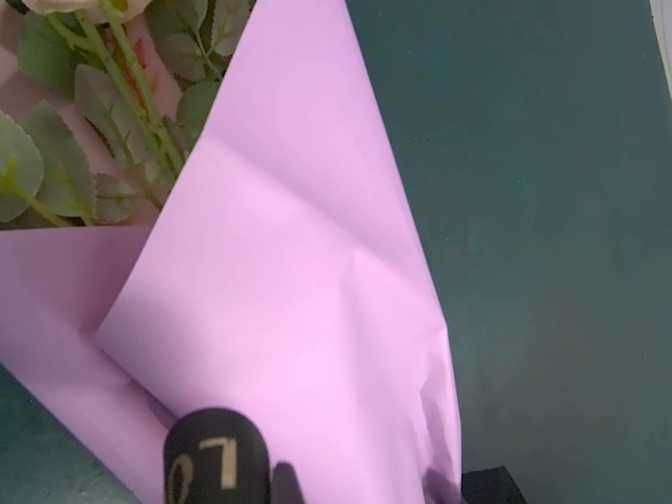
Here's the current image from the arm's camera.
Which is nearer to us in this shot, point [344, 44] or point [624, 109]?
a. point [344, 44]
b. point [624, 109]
a. point [344, 44]
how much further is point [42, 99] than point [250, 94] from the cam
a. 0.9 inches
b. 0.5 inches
a. 0.9 inches
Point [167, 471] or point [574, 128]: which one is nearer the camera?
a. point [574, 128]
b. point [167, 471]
b. point [167, 471]
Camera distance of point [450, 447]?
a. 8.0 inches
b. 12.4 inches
a. 8.0 inches
